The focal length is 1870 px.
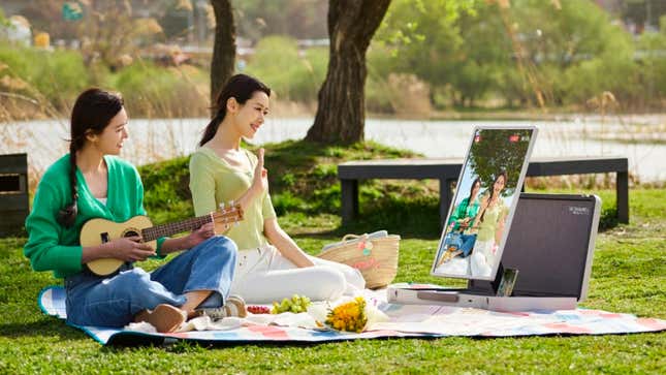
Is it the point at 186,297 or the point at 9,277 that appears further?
the point at 9,277

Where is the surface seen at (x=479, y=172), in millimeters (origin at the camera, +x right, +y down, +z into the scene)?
(714, -75, 9091)

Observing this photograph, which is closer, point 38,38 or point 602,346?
point 602,346

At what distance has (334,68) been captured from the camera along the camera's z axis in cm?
1749

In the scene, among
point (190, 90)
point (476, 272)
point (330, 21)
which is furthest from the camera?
point (190, 90)

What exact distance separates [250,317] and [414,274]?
9.35 ft

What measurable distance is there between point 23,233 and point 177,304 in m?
6.49

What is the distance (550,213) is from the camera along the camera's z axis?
29.9 feet

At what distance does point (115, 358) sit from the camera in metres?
7.05

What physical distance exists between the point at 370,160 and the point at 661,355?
28.6 feet

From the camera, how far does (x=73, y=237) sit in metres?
7.95

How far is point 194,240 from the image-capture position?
810cm

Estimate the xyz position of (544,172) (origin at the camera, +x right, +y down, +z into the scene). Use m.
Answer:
(1.50, -0.11, 13.21)

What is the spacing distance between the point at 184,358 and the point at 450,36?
140 feet

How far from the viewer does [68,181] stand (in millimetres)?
7854

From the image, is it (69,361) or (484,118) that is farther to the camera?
(484,118)

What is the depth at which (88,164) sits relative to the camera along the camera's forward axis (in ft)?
26.4

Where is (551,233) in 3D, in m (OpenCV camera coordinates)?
(1.07, 0.23, 9.09)

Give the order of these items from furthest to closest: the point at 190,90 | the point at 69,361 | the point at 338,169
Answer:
the point at 190,90 > the point at 338,169 > the point at 69,361

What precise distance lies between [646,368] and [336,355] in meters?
1.20

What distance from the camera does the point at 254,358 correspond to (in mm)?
7112

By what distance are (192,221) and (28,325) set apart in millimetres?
1022

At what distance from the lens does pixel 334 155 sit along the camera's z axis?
1680 cm
